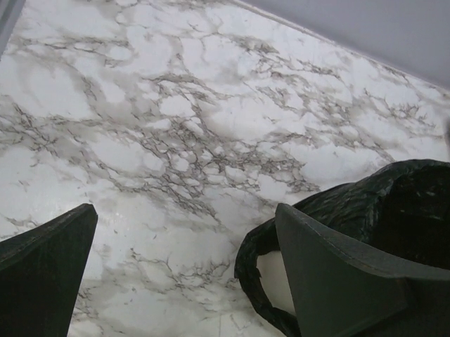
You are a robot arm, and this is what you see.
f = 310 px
Measured at the fingertips, my distance to the bag at x=417, y=210 is 31.6 centimeters.
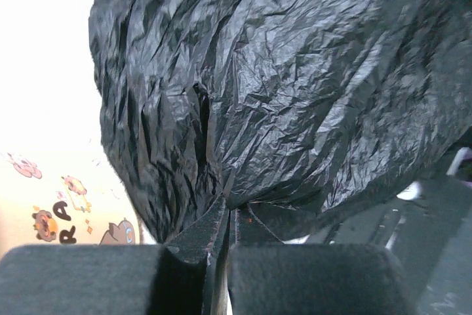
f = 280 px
Measured at the fingertips, my distance to the trash bag at x=287, y=104 is 5.5 centimeters.
